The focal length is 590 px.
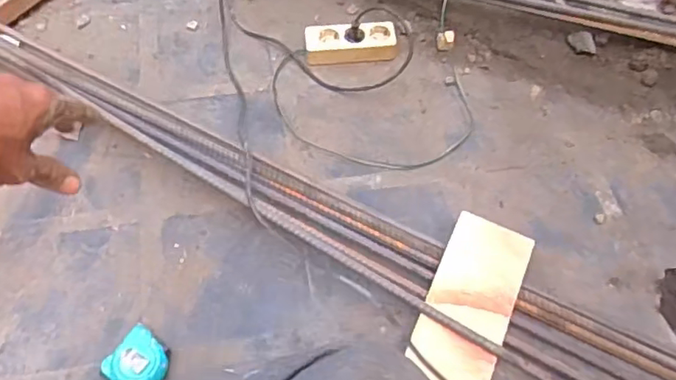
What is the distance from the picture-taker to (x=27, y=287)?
783mm

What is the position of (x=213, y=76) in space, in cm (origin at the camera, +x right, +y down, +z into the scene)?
(-21.3, -19.3, 99.4)

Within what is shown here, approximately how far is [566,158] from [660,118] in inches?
6.85

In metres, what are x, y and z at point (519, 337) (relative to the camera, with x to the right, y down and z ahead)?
(0.230, 0.187, 0.755)

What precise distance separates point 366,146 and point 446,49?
23.9 cm

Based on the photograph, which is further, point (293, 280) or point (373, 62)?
point (373, 62)

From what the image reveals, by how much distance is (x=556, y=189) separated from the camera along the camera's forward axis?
0.888 m

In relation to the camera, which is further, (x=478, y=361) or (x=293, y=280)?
(x=293, y=280)

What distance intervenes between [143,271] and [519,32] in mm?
738

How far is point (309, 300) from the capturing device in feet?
2.585

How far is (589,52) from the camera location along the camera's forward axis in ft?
3.289

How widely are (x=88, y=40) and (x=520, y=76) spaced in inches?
29.66

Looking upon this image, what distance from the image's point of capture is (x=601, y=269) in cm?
82.9

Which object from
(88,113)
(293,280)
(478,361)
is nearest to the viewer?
(88,113)

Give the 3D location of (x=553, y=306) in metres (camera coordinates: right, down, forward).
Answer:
(0.280, 0.152, 0.774)

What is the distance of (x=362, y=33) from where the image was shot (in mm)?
994

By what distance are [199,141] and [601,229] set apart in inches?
23.54

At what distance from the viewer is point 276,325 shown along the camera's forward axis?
2.540 feet

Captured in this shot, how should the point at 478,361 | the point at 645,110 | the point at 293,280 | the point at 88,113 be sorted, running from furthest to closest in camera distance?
the point at 645,110 → the point at 293,280 → the point at 478,361 → the point at 88,113

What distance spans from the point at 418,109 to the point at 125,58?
511 millimetres

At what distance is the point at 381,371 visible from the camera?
0.318m

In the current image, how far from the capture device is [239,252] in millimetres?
823

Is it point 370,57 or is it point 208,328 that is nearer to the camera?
point 208,328
